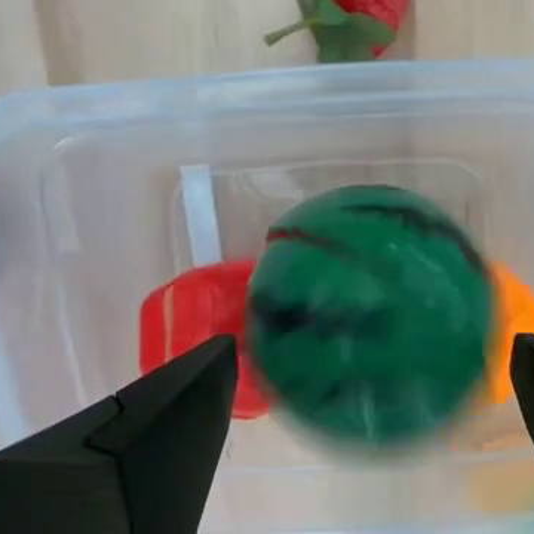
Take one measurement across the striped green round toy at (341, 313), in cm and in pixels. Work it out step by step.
Real size ≈ 5.7 cm
Edge pixels: (250, 310), (492, 319)
Apparent size = √((492 - 250)² + (319 - 310)²) = 242 px
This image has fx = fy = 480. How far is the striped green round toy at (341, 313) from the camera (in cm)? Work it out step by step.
Distance from the camera = focal length · real size / apparent size = 480 · 5.7 / 242 = 11.3 cm
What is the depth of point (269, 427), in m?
0.21
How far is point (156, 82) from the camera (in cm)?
17.8
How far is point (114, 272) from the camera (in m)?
0.20
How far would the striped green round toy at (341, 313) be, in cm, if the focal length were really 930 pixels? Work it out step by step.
Distance from the camera = focal length · real size / apparent size = 930 · 5.7 / 242 = 21.9 cm
